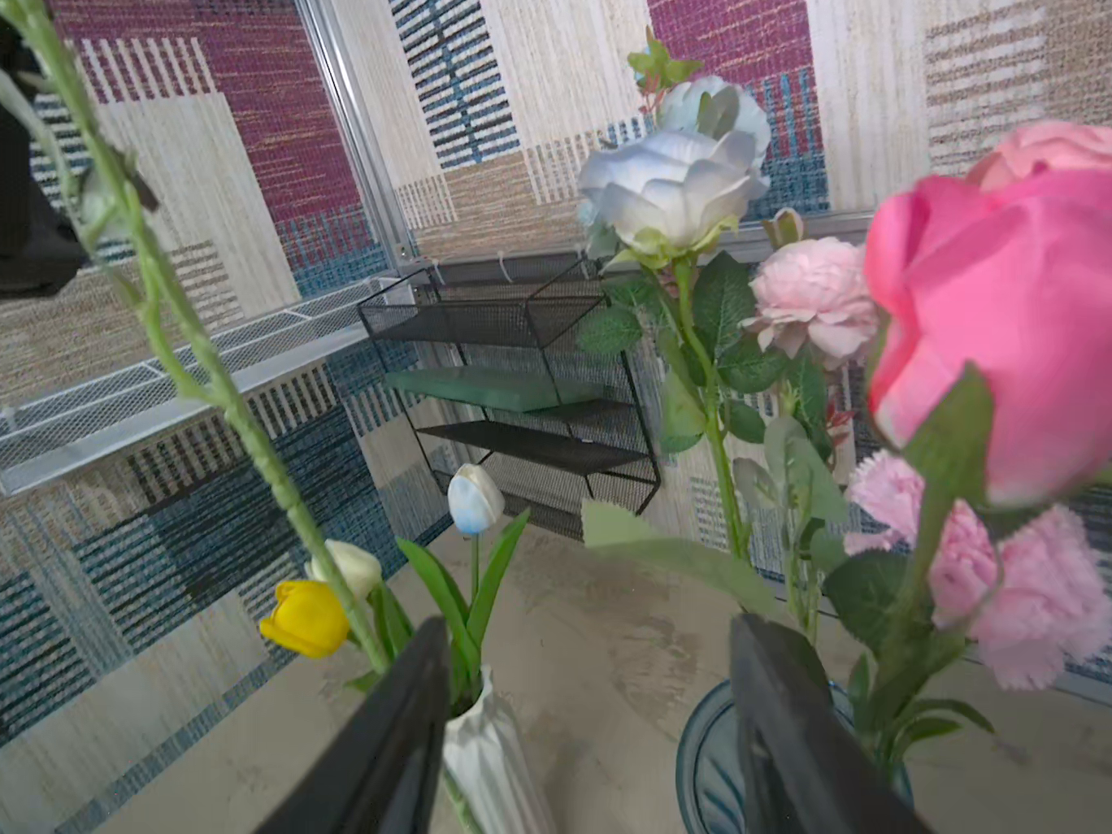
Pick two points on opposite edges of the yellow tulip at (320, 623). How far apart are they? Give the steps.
True size ≈ 4.1 cm
Edge pixels: (276, 602), (347, 636)
Size in pixels = sqrt((347 - 276)^2 + (636 - 602)^2) = 79 px
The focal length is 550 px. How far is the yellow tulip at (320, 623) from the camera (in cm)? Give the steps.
Depth = focal length * true size / size in pixels = 550 * 4.1 / 79 = 28.5 cm
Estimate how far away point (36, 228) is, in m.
0.180
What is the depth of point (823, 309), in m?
0.261
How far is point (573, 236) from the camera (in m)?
0.658
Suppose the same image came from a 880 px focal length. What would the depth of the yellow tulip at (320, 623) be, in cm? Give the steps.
Depth = focal length * true size / size in pixels = 880 * 4.1 / 79 = 45.7 cm
